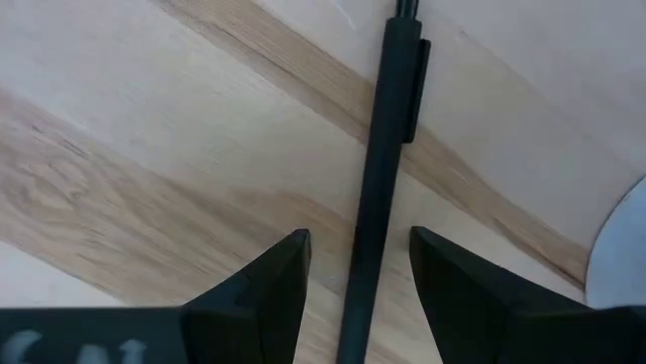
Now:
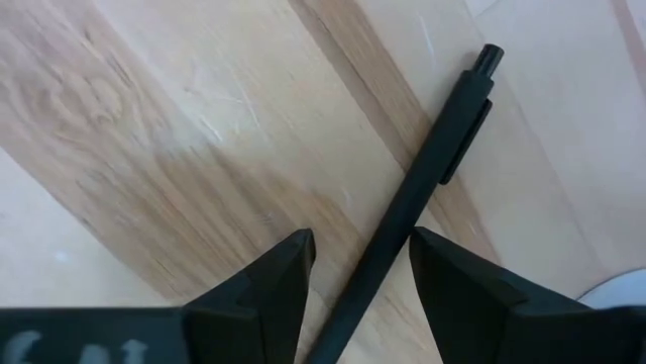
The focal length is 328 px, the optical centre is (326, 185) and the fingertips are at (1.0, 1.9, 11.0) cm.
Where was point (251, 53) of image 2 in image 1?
[172, 87]
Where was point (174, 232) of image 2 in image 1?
[174, 271]
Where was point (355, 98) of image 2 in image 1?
[286, 90]
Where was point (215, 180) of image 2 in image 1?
[191, 214]
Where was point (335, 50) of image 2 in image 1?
[248, 52]
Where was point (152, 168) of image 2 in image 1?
[134, 222]
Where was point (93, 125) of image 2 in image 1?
[72, 203]
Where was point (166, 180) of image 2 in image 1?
[150, 229]
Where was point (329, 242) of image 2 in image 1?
[316, 234]
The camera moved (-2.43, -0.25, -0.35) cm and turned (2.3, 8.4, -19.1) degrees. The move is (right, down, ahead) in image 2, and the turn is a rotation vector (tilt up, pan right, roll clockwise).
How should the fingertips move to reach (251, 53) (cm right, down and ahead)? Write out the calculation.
Same point in image 1: (172, 87)
Lens distortion: small
Corrected for the turn = (172, 87) rotated by (-2.3, -8.4, 19.1) degrees = (155, 38)
Shift in x = 155 - 251 = -96 px
Pixels from centre = 155 - 326 = -171 px
Depth = (focal length * move right - pixels from centre * move ahead) / shift = (328 * (-2.43) - (-171) * (-0.35)) / (-96) = (-797.04 - 59.85) / (-96) = -856.89 / (-96) = 8.9 cm
Right of the camera = (x - centre x) * depth / focal length = (251 - 326) * 8.9 / 328 = -2.0 cm
Down from the camera = (y - centre y) * depth / focal length = (53 - 185) * 8.9 / 328 = -3.6 cm
From the fingertips = (right, down, depth) - fingertips = (-2.0, -3.6, 8.9) - (1.0, 1.9, 11.0) = (-3.0, -5.5, -2.1) cm
Between the fingers? no
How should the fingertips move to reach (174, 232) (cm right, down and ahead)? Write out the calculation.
Same point in image 1: (174, 271)
Lens distortion: small
Corrected for the turn = (174, 271) rotated by (-2.3, -8.4, 19.1) degrees = (85, 225)
Shift in x = 85 - 174 = -89 px
Pixels from centre = 85 - 326 = -241 px
Depth = (focal length * move right - pixels from centre * move ahead) / shift = (328 * (-2.43) - (-241) * (-0.35)) / (-89) = (-797.04 - 84.35) / (-89) = -881.39 / (-89) = 9.9 cm
Right of the camera = (x - centre x) * depth / focal length = (174 - 326) * 9.9 / 328 = -4.6 cm
Down from the camera = (y - centre y) * depth / focal length = (232 - 185) * 9.9 / 328 = 1.4 cm
From the fingertips = (right, down, depth) - fingertips = (-4.6, 1.4, 9.9) - (1.0, 1.9, 11.0) = (-5.6, -0.5, -1.1) cm
Between the fingers? no
